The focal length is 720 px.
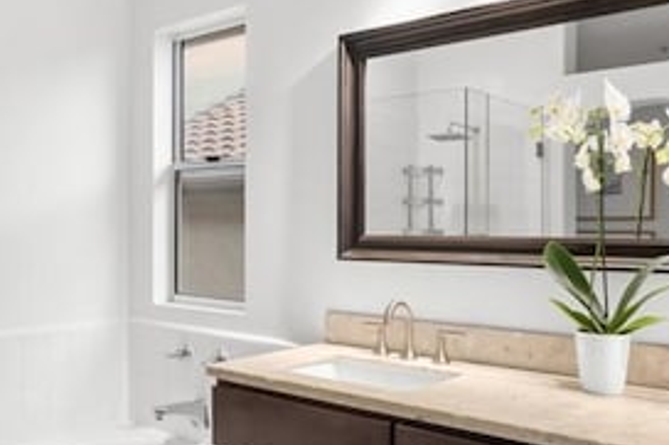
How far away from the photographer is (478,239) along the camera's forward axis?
7.20 ft

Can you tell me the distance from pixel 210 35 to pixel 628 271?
200 cm

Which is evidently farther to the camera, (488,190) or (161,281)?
(161,281)

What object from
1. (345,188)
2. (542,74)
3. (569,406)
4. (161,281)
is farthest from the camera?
(161,281)

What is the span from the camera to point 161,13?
310 centimetres

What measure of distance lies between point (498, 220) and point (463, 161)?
0.72 feet

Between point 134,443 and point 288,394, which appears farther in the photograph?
point 134,443

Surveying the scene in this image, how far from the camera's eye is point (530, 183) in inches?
82.3

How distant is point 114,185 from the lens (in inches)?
125

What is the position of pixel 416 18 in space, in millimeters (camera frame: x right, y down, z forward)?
(254, -646, 2335)

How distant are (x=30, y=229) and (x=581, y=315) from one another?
210cm

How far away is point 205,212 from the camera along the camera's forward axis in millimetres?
3145

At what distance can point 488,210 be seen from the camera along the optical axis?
7.16 feet

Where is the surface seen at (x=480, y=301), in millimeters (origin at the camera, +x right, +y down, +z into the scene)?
(434, 239, 2220)

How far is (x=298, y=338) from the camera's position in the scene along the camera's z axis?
2.64m

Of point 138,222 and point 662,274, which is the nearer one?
point 662,274

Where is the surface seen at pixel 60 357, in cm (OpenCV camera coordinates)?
(-115, 57, 292)

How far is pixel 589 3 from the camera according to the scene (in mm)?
1994

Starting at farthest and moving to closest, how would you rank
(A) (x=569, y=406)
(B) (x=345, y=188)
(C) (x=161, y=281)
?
(C) (x=161, y=281) → (B) (x=345, y=188) → (A) (x=569, y=406)

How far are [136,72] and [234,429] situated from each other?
6.12 feet

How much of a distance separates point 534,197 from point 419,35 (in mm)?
640

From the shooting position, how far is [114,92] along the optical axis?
10.4ft

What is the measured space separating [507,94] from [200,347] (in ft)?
5.11
